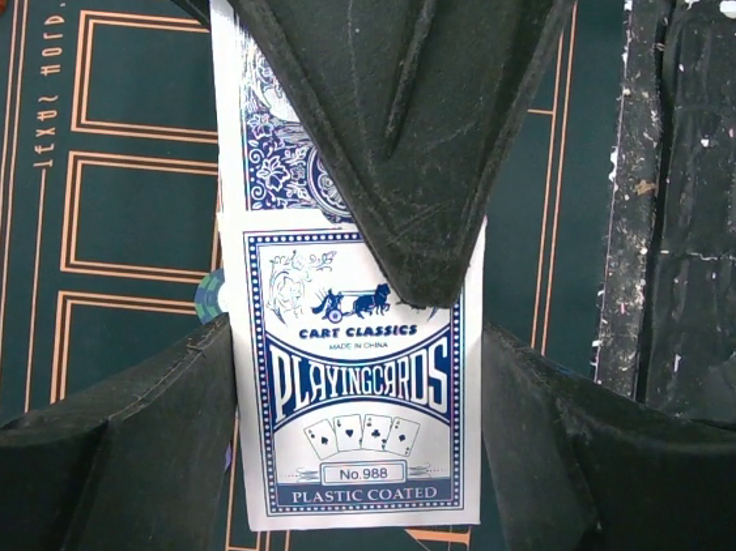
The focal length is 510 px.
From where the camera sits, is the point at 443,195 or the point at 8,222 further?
the point at 8,222

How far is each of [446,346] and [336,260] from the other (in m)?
0.04

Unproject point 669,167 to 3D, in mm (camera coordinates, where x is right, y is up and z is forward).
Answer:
(205, 73, 345)

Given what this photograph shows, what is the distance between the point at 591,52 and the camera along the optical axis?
0.33 metres

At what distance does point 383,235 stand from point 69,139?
308 millimetres

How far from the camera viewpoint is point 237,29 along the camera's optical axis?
11.7 cm

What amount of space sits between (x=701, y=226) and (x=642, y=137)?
72 millimetres

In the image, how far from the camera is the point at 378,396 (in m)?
0.13

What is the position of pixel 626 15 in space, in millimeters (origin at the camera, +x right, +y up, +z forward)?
(171, 173, 333)

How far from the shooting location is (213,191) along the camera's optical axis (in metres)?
0.33

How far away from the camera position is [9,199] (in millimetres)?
329

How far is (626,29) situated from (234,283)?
0.34m

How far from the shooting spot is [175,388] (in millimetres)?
91

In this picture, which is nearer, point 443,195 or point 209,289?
point 443,195

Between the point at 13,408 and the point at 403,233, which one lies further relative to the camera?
the point at 13,408

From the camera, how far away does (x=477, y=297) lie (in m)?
0.13

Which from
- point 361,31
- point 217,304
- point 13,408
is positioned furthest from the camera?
point 13,408

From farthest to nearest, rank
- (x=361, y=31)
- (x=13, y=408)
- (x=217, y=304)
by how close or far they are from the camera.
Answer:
1. (x=13, y=408)
2. (x=217, y=304)
3. (x=361, y=31)

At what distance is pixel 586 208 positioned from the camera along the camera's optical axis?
33.8 centimetres

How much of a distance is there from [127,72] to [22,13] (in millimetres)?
78

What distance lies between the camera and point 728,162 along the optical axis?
34.3 centimetres

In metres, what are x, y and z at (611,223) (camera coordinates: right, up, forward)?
(0.163, 0.035, 0.341)

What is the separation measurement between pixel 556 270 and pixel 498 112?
0.26 meters
